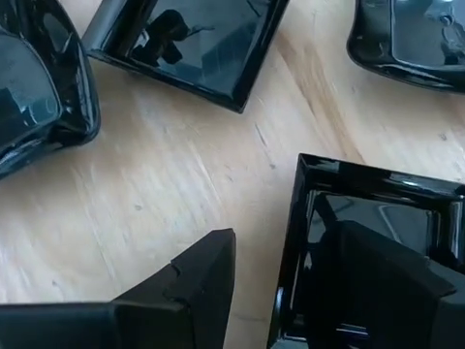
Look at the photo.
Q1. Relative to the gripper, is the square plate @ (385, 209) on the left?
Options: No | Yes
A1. No

